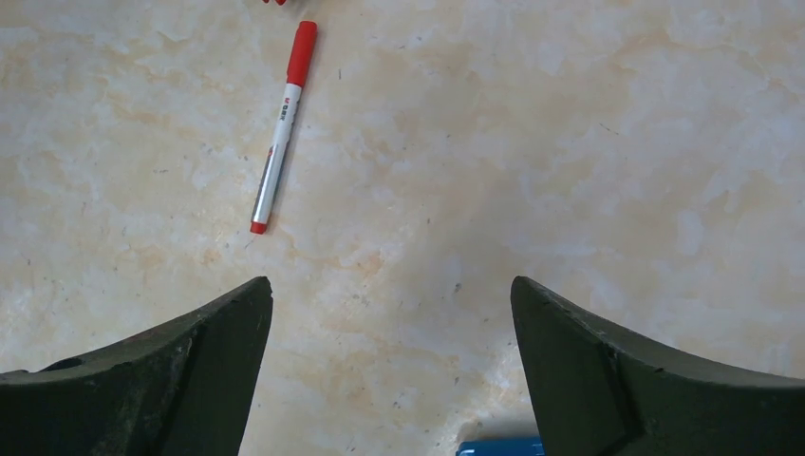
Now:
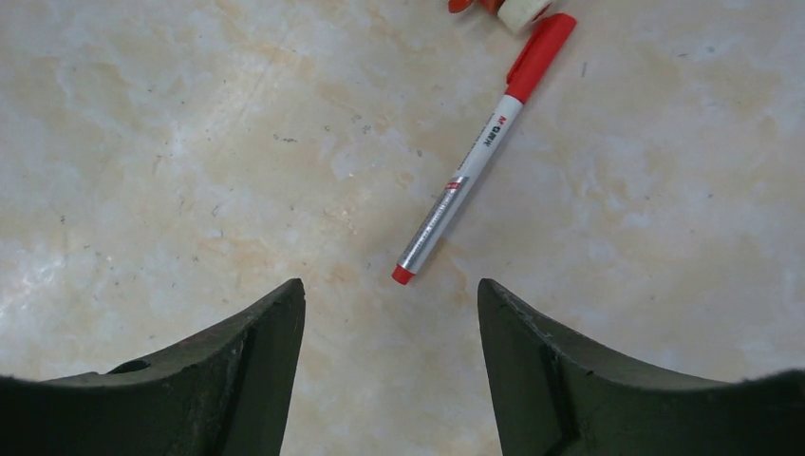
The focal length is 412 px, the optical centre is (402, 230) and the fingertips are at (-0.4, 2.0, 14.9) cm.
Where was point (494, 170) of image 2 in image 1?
[295, 155]
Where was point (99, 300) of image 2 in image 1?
[56, 315]
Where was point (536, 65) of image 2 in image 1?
[300, 60]
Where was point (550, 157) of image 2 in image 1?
[330, 138]
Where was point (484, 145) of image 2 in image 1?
[281, 120]
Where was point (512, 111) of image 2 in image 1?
[293, 92]
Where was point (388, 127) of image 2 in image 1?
[223, 146]
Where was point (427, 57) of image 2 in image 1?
[239, 94]
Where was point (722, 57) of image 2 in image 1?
[428, 41]
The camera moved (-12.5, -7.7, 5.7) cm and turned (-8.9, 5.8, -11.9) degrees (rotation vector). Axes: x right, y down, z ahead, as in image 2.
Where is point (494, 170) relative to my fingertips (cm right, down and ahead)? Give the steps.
Match in image 1: (295, 155)
Lens distortion: small
Without the rotation = (295, 155) rotated by (8.9, -5.8, 11.9) degrees = (270, 56)
Disparity in x = 270 − 494 = -224 px
Pixels from centre = 270 − 402 = -132 px
Depth = (focal length × move right − pixels from centre × move ahead) / disparity = (412 × (-12.5) − (-132) × 5.7) / (-224) = (-5150 − (-752.4)) / (-224) = -4397.6 / (-224) = 19.6 cm
Right of the camera = (x − centre x) × depth / focal length = (494 − 402) × 19.6 / 412 = 4.4 cm
Down from the camera = (y − centre y) × depth / focal length = (170 − 230) × 19.6 / 412 = -2.9 cm
From the fingertips = (right, down, depth) − fingertips = (4.4, -2.9, 19.6) − (-0.4, 2.0, 14.9) = (4.8, -4.9, 4.7) cm
If I closed now, would that point be between the fingertips? no
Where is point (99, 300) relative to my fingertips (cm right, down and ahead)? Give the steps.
Match in image 1: (56, 315)
Lens distortion: small
Without the rotation = (56, 315) rotated by (8.9, -5.8, 11.9) degrees = (-24, 171)
Disparity in y = 171 − 300 = -129 px
Pixels from centre = 171 − 230 = -59 px
Depth = (focal length × move down − pixels from centre × move ahead) / disparity = (412 × (-7.7) − (-59) × 5.7) / (-129) = (-3172.4 − (-336.3)) / (-129) = -2836.1 / (-129) = 22.0 cm
Right of the camera ≈ -16.5 cm
Down from the camera ≈ 3.8 cm
From the fingertips = (right, down, depth) − fingertips = (-16.5, 3.8, 22.0) − (-0.4, 2.0, 14.9) = (-16.1, 1.8, 7.1) cm
If I closed now, would that point be between the fingertips? no
